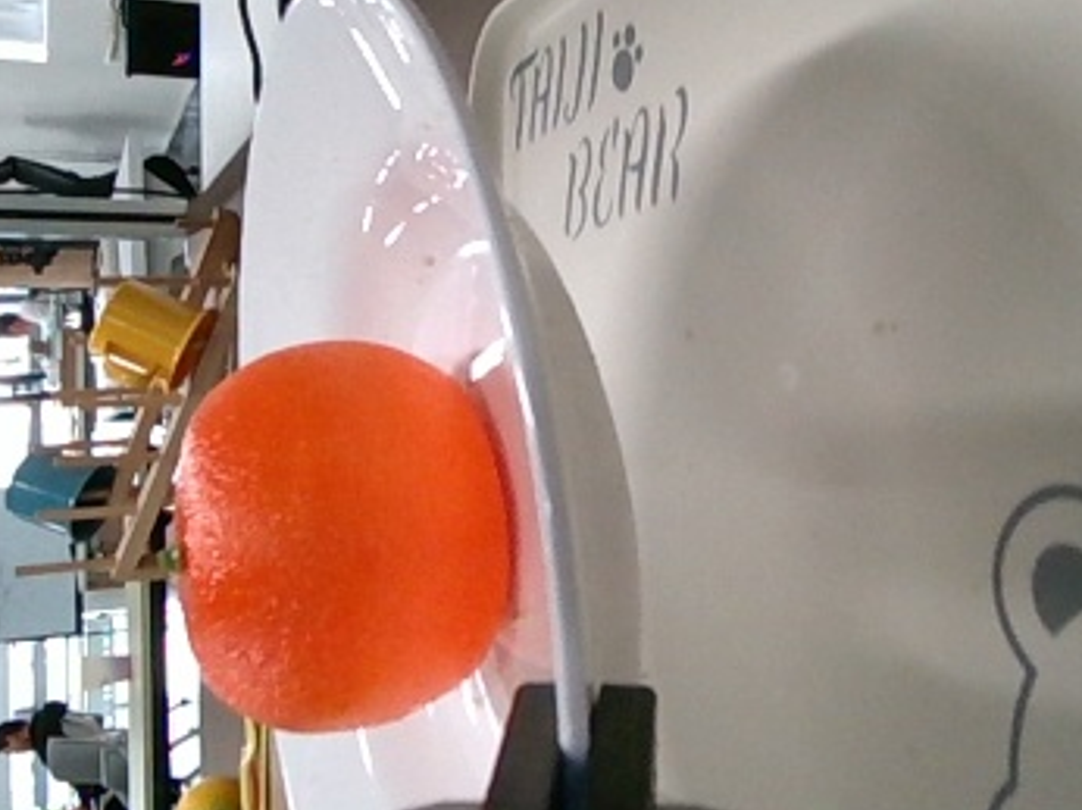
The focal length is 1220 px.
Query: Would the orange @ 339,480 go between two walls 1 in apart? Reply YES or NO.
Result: NO.
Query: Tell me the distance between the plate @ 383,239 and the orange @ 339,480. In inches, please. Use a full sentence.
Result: The 3D distance between the plate @ 383,239 and the orange @ 339,480 comes to 2.5 in.
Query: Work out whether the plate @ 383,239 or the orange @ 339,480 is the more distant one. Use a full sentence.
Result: Seen from the camera, of the plate @ 383,239 and the orange @ 339,480 the further one is the plate.
